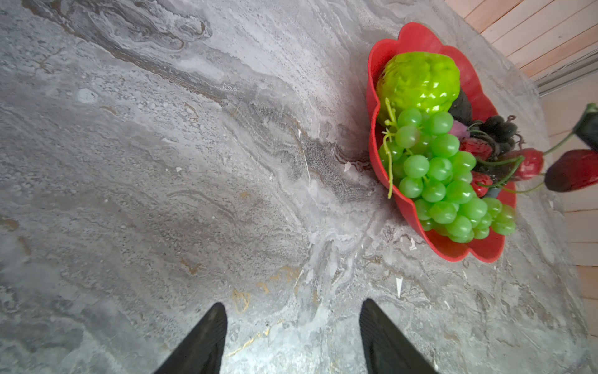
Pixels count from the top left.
(1) Give me the in-plane correction for aiming the gripper at the bumpy lime-green ball at 418,82.
(A) 11.6 cm to the right and 8.6 cm down
(B) 11.6 cm to the right and 8.6 cm up
(C) 11.6 cm to the left and 8.6 cm down
(D) 11.6 cm to the left and 8.6 cm up
Solution: (B) 11.6 cm to the right and 8.6 cm up
(2) Using the camera on my hand, how far up or down is the red scalloped fruit bowl at 418,39 from where I point?
(A) 12.7 cm up
(B) 12.7 cm down
Solution: (A) 12.7 cm up
(3) Determine the left-right offset of the red scalloped fruit bowl at 418,39 from the fingertips.
(A) 14.8 cm to the left
(B) 14.8 cm to the right
Solution: (B) 14.8 cm to the right
(4) What's the remaining forward stroke to the red scalloped fruit bowl at 418,39?
(A) 22.7 cm
(B) 41.6 cm
Solution: (A) 22.7 cm
